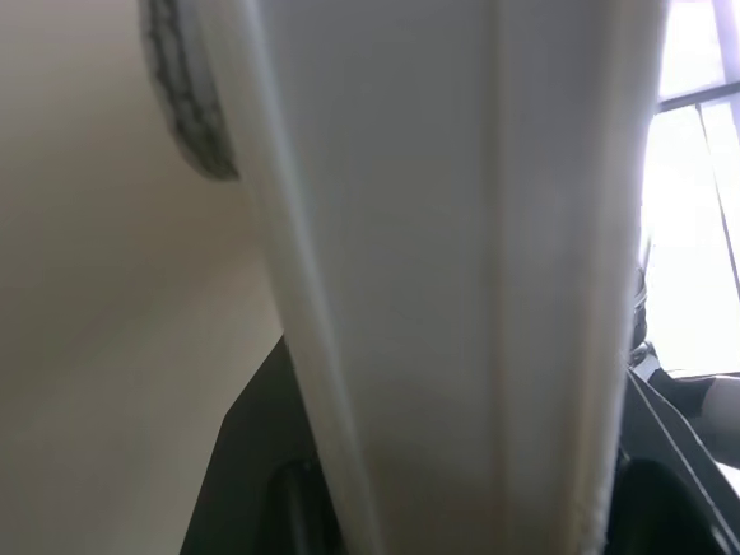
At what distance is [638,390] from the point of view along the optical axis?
0.07 m

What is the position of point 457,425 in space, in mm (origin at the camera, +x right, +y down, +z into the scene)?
(10, 17, 59)

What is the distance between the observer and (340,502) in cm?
6.0

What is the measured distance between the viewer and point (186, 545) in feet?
0.18

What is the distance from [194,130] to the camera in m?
0.06

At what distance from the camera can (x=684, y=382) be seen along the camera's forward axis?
388 mm

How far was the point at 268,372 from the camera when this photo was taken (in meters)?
0.07

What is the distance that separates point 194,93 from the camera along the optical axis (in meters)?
0.06

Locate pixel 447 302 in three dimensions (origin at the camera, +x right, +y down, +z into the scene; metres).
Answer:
(0.009, 0.003, 0.056)

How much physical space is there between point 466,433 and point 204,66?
0.05m

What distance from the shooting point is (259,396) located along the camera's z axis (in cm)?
6.8

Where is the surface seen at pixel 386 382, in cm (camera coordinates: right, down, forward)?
(0.2, 1.2, 5.8)

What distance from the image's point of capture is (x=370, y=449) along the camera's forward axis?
2.31 inches
